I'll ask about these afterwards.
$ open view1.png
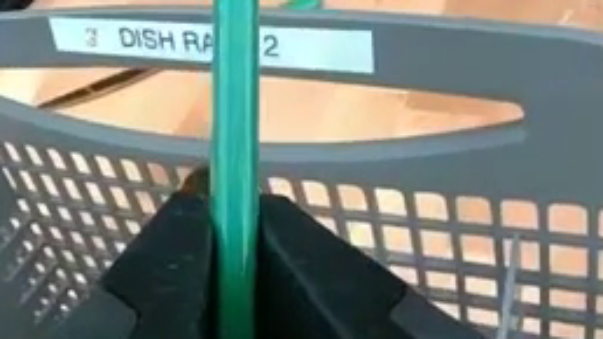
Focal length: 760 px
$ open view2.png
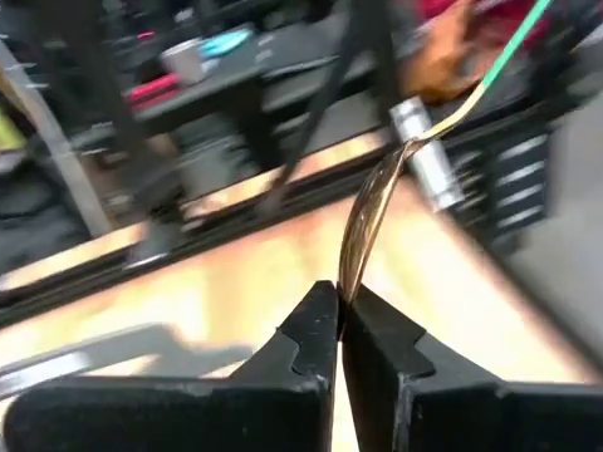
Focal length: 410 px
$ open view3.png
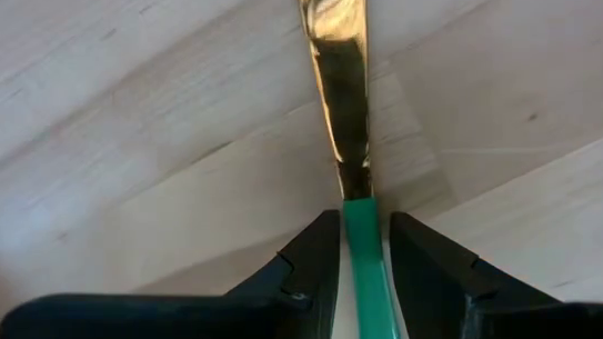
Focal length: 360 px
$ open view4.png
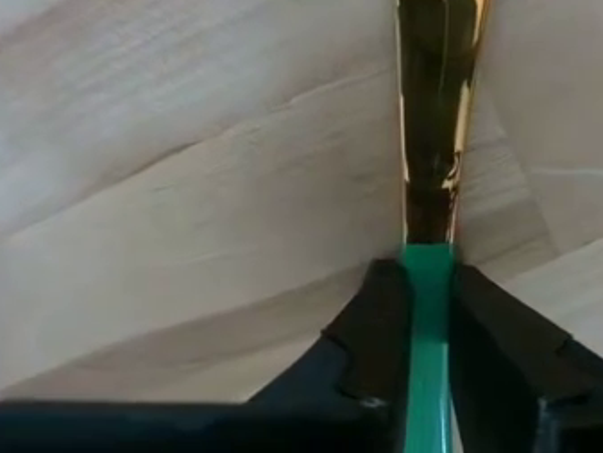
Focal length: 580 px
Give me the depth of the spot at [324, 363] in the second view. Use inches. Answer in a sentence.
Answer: That's 2.5 in.
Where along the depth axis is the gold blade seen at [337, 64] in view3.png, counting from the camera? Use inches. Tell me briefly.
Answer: Looks like 3.6 in.
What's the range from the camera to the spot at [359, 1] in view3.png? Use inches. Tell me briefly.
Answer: Approximately 3.4 in.
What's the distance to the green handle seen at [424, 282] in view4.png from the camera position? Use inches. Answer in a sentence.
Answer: It's roughly 3.7 in from the lens.
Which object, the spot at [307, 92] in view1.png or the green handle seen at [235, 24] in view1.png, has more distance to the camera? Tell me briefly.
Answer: Looks like the spot at [307, 92] in view1.png.
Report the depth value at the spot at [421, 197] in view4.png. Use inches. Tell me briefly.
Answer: About 3.6 in.
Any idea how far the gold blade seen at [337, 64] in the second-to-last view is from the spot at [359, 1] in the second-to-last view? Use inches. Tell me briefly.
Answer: Roughly 0.6 in.
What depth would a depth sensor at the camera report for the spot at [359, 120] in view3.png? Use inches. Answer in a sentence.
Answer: The depth is 3.7 in.
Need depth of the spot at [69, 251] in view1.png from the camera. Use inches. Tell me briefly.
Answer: 12.2 in from the camera.
